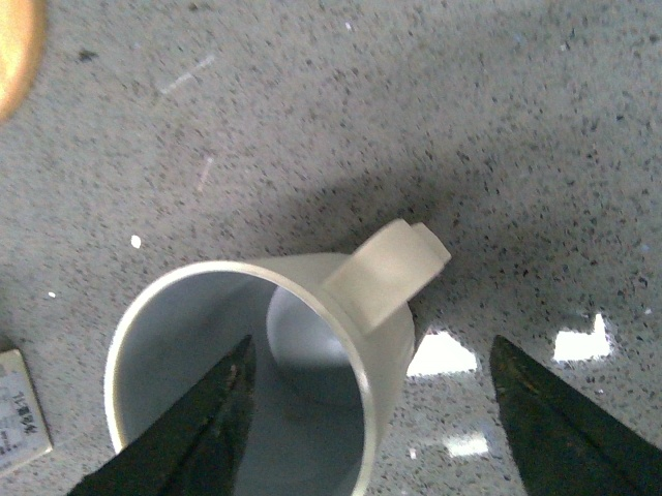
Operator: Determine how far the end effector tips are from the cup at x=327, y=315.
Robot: about 0.012 m
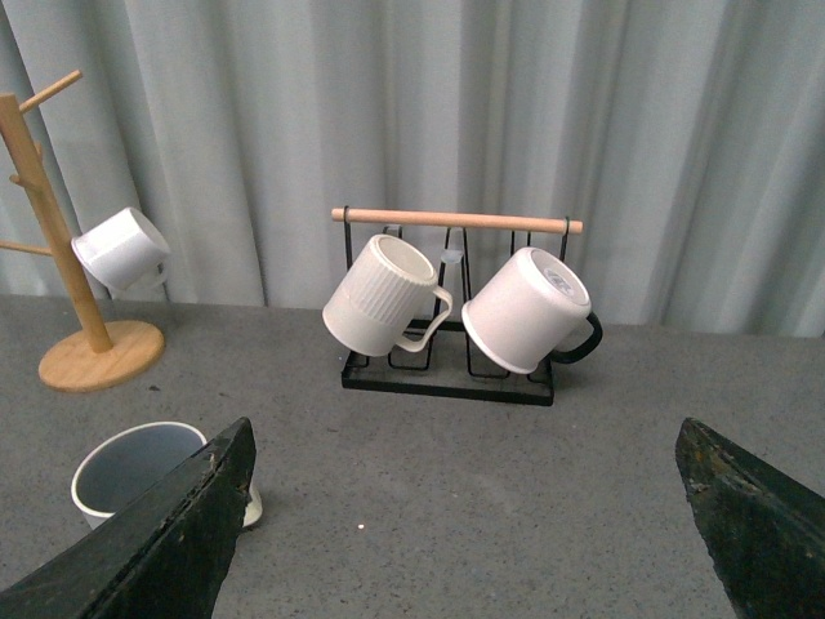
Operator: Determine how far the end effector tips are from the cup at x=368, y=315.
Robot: about 0.390 m
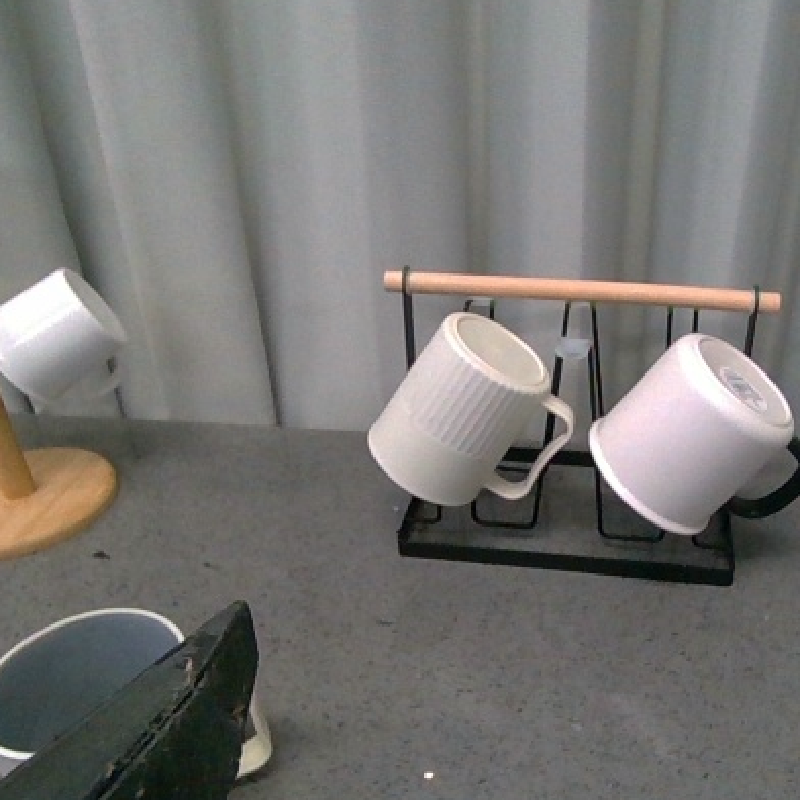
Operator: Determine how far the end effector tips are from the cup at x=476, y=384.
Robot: about 0.372 m
